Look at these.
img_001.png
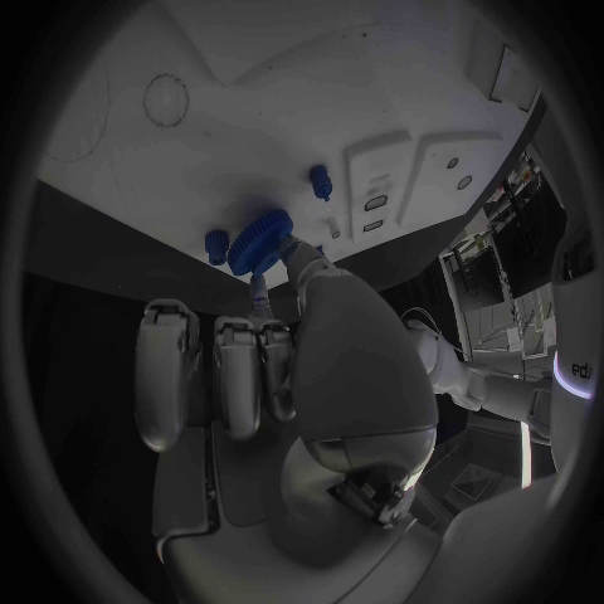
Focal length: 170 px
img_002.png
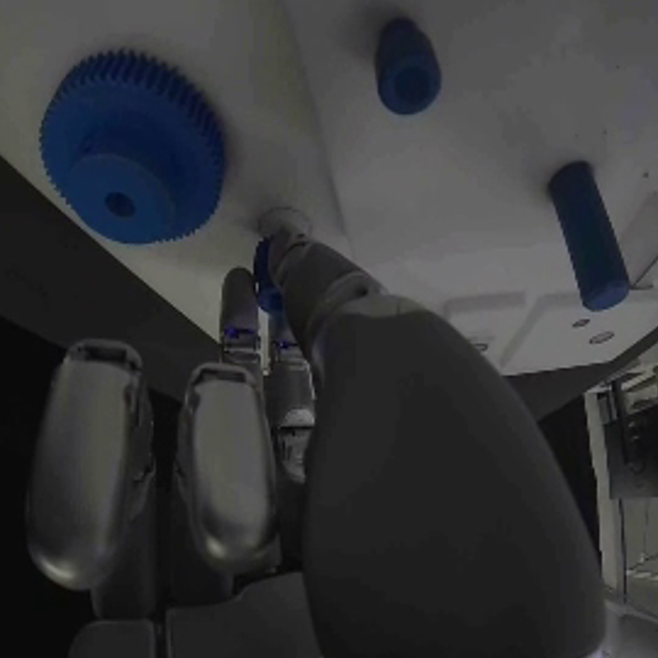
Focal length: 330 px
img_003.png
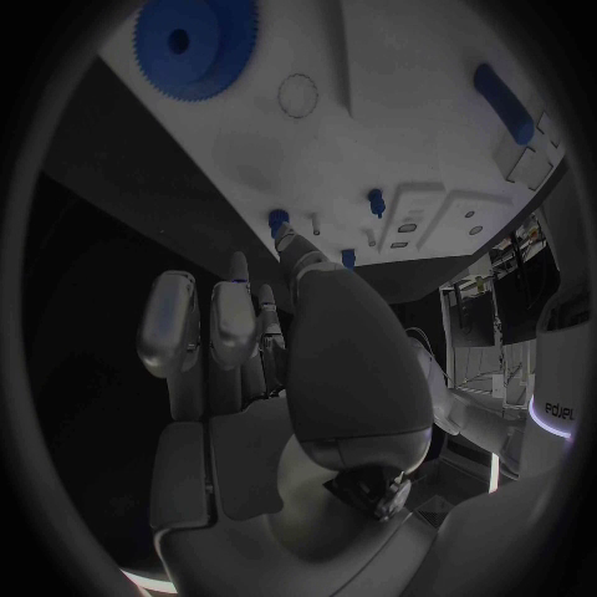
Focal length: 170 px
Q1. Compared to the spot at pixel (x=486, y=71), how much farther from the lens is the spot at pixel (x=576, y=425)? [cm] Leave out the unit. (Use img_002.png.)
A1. 116.2

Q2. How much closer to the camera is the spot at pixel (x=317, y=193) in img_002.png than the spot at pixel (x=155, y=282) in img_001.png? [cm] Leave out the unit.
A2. 4.8

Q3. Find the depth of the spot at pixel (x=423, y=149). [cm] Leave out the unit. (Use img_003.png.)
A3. 8.6

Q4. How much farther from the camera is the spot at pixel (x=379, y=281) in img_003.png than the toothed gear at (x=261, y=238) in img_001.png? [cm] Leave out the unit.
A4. 25.4

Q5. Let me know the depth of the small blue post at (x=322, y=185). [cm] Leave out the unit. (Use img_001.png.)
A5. 10.5

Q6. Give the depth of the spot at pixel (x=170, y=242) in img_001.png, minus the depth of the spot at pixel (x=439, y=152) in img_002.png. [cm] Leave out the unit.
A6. 3.3

